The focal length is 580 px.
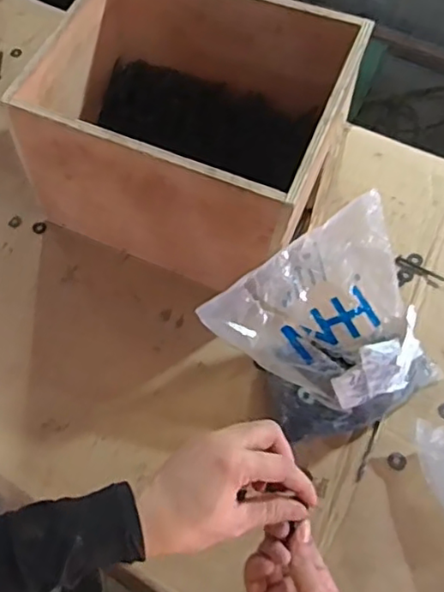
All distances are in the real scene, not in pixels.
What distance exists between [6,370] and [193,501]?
36.8 centimetres

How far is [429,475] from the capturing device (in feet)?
2.113

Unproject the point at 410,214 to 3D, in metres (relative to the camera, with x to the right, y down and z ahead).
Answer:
(0.246, -0.112, 0.818)

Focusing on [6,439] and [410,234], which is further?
[410,234]

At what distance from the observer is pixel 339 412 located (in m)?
0.659

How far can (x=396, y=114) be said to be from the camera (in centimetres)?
184.7

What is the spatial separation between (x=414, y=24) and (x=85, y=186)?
1037 millimetres

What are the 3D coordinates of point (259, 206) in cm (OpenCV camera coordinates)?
(3.2, -8.4, 54.8)

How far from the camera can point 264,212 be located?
55.1 cm

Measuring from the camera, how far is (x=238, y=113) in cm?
76.5

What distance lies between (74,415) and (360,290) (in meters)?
0.345

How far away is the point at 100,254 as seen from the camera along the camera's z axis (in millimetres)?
764

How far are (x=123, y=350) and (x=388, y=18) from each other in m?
1.065

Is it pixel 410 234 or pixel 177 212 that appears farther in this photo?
pixel 410 234

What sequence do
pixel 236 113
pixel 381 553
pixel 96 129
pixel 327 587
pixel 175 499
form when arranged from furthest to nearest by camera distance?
pixel 236 113, pixel 381 553, pixel 96 129, pixel 327 587, pixel 175 499

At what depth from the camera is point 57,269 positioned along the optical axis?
0.748m

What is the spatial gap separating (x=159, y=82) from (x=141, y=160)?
0.799 feet

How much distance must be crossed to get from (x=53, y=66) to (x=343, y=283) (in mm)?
396

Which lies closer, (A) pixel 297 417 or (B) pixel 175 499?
(B) pixel 175 499

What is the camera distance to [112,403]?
0.677 metres

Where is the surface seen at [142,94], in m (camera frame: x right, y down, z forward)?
(-0.108, -0.273, 0.760)

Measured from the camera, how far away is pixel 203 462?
0.426 metres

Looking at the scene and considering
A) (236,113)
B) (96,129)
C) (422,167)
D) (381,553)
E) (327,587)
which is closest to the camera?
(327,587)
